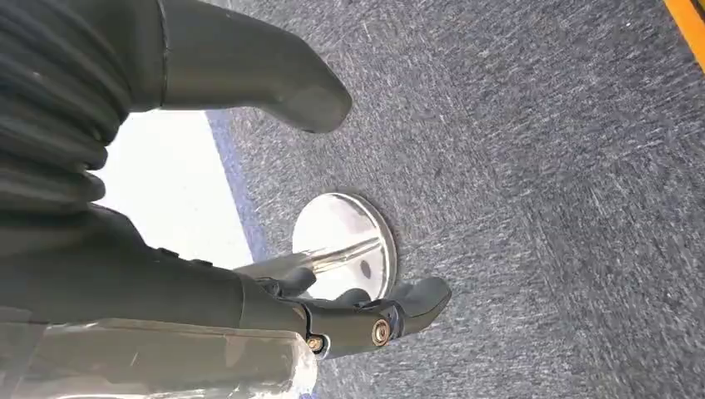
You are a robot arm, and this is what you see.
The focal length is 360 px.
Tell which is farther away: the spot at 687,58 or the spot at 594,370. Answer in a sentence.
The spot at 594,370 is more distant.
Distance from camera: which is greater, the spot at 379,176 or the spot at 347,374? Answer in a sentence.
It's the spot at 347,374.
Please report the distance between the lens and the spot at 304,140. Measure in inches. A rough figure will do. Tell me briefly.
38 inches from the camera.
Estimate depth: the spot at 608,322. Measure in inches. A rough figure will do. Tell me briefly.
23 inches, roughly.
depth from camera for the spot at 650,302
Measure in inches. A rough figure will do. Tell me briefly.
Roughly 22 inches.
What distance is there between the spot at 650,302 and the spot at 304,140? Measure in inches. A rough figure will do. Tell me briefly.
Somewhere around 31 inches.
